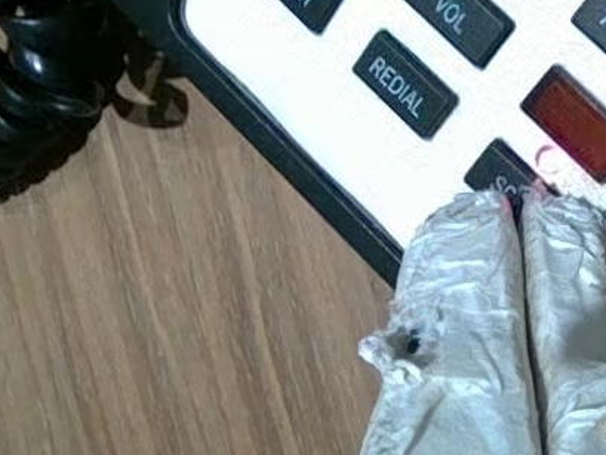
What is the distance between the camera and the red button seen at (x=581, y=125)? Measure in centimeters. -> It's roughly 12.3 centimeters from the lens.
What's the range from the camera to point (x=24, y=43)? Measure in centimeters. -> Estimated at 16.7 centimeters.
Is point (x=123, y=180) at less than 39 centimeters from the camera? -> yes
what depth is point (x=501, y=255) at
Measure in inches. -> Looks like 4.1 inches.
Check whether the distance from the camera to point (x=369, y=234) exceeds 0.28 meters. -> no
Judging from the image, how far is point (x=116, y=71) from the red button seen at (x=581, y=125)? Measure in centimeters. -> That's roughly 9.5 centimeters.
